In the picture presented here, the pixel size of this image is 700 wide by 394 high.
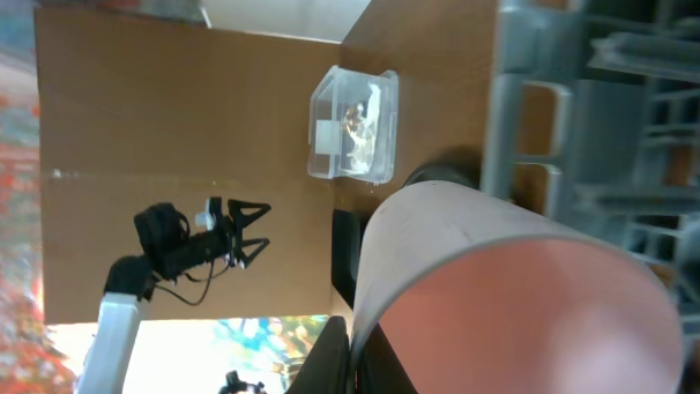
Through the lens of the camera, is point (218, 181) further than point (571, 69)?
Yes

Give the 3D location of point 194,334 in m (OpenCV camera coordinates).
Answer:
(-1.068, 0.946, 2.567)

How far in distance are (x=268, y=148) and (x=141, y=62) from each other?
39.3 cm

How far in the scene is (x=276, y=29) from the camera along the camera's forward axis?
1.013 meters

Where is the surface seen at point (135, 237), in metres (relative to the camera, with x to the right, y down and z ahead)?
(-0.577, 0.109, 1.008)

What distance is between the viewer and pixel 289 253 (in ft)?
3.669

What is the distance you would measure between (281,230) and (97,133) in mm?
542

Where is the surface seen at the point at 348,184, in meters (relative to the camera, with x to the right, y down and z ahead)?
(-0.004, -0.032, 0.967)

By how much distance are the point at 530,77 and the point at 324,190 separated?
0.955 meters

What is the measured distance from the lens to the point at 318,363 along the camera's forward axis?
68 mm

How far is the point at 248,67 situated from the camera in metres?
1.054

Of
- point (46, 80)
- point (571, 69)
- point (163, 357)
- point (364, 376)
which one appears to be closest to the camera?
point (364, 376)

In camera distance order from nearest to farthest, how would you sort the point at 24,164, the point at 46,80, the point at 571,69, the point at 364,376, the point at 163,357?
the point at 364,376 < the point at 571,69 < the point at 46,80 < the point at 24,164 < the point at 163,357

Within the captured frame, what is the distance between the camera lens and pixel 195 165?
3.404 feet

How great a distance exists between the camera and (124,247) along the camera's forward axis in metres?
1.006

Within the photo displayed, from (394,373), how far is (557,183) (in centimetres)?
17.0

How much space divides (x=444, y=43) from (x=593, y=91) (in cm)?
31.1

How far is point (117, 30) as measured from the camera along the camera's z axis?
0.967 meters

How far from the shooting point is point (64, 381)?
232.0 cm

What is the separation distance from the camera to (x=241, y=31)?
1.037 meters

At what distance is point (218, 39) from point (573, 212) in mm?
1057

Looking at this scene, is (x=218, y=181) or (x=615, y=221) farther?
(x=218, y=181)

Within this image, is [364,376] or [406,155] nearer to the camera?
[364,376]
